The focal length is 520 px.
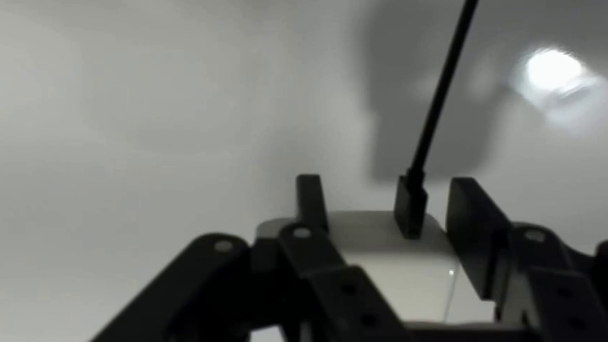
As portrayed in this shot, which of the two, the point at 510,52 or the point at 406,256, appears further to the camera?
the point at 510,52

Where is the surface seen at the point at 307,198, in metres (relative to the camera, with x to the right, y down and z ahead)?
(0.001, 0.008, 0.147)

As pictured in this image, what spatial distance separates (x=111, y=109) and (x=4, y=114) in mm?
39

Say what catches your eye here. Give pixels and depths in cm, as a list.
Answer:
- plug (403, 284): 16.1 cm

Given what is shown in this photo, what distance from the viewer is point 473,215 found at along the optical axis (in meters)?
0.149

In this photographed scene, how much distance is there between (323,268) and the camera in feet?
0.344

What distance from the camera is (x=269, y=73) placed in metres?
0.204

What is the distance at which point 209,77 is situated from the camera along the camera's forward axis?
201 mm

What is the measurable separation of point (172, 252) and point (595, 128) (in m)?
0.215

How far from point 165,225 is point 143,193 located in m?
0.021

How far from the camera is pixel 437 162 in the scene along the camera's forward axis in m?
0.248

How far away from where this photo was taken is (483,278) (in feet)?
0.463

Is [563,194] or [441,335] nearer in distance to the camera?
[441,335]

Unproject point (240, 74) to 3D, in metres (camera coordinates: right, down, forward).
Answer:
(-0.025, -0.038, 0.203)

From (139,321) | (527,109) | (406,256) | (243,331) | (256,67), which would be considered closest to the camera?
(139,321)

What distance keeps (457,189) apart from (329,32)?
79 mm

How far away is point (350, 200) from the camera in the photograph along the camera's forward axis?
0.254 m

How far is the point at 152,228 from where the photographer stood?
0.244 metres
